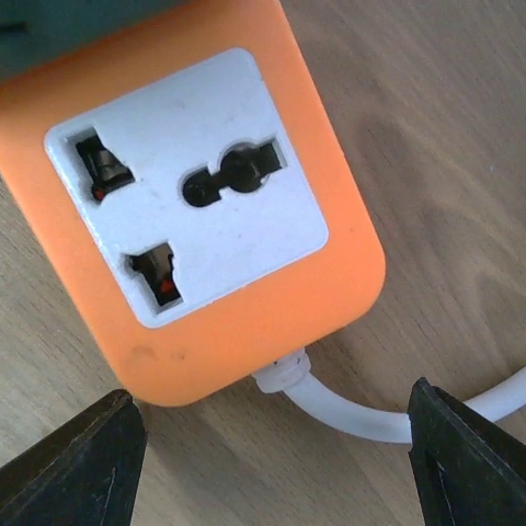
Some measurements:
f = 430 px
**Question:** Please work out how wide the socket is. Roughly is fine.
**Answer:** 3 cm

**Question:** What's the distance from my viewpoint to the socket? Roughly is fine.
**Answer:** 7 cm

